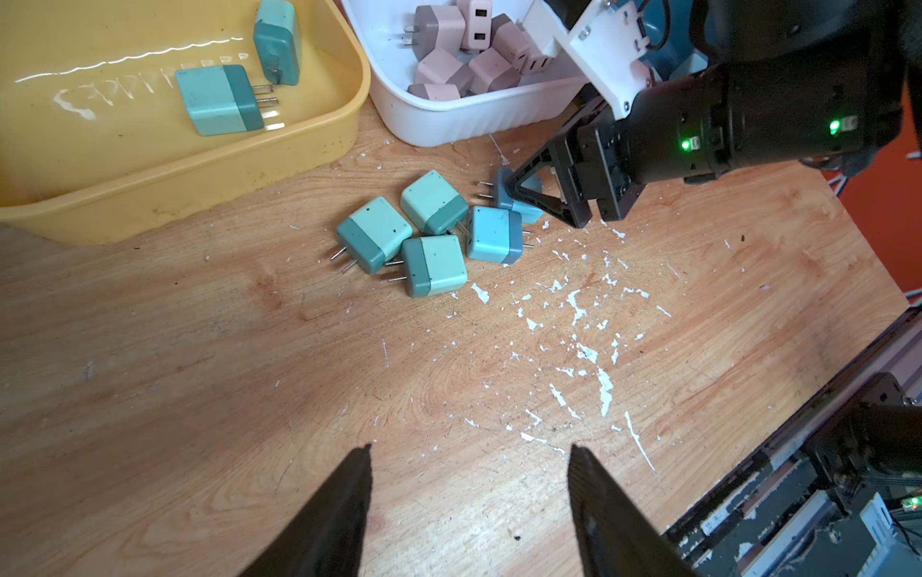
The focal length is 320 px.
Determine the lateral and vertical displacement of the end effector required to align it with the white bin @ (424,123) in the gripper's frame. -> left 0.035 m / up 0.075 m
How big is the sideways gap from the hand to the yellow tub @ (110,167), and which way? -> left 0.253 m
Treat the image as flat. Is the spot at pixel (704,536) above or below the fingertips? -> below
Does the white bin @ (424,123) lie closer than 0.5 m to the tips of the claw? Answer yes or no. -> yes
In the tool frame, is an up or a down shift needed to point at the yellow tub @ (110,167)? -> up
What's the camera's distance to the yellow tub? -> 0.230 m
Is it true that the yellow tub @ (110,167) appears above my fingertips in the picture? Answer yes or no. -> yes
